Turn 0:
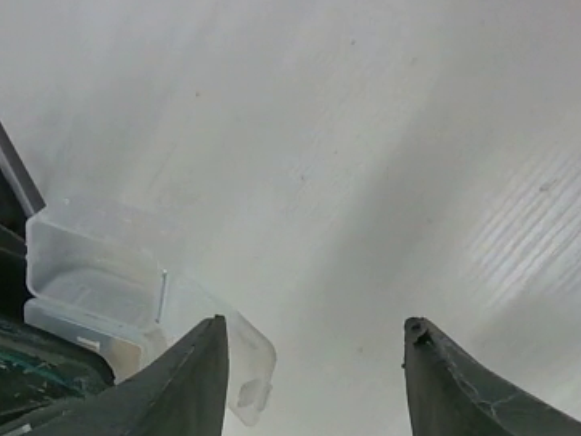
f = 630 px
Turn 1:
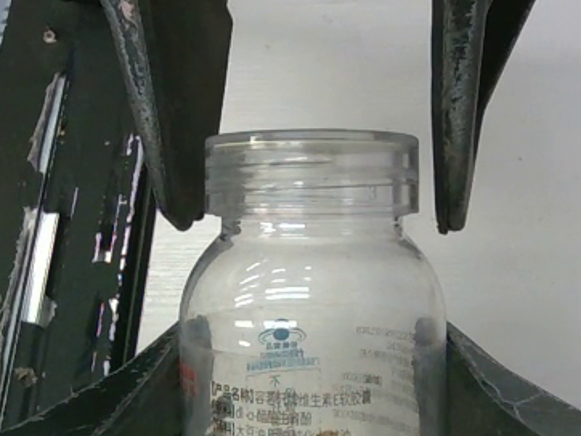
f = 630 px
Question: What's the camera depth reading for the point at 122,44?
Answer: about 12.0 centimetres

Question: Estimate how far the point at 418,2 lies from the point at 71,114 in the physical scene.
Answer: about 23.7 centimetres

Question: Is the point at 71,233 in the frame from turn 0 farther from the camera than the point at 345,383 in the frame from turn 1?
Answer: yes

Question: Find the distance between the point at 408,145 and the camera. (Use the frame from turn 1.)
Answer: about 10.5 centimetres

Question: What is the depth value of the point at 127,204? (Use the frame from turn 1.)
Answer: about 39.0 centimetres

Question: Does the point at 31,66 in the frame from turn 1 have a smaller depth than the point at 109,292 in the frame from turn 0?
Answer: no

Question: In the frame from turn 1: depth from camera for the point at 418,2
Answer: about 41.3 centimetres

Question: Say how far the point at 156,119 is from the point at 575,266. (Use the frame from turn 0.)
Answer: about 31.1 centimetres

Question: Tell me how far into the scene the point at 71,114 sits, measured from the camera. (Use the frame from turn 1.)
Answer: about 41.9 centimetres

